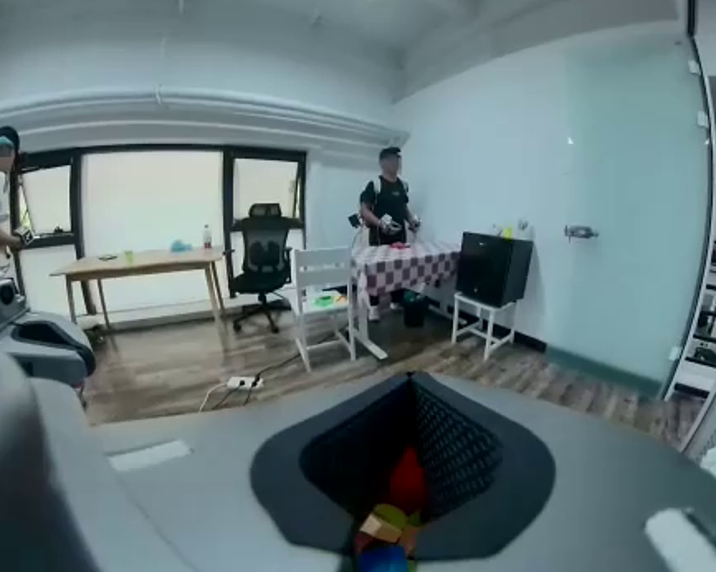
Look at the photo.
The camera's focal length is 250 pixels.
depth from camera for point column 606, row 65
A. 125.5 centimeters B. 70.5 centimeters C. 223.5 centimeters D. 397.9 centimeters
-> B. 70.5 centimeters
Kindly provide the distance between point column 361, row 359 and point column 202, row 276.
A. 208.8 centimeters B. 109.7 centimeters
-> A. 208.8 centimeters
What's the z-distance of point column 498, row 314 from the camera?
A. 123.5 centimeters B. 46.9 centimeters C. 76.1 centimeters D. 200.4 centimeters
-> D. 200.4 centimeters
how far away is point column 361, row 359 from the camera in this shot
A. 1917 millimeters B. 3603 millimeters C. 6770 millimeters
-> A. 1917 millimeters
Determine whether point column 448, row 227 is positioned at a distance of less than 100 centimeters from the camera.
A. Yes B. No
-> B. No
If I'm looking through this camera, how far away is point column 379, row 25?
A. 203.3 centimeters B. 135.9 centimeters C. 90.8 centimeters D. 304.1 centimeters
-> A. 203.3 centimeters
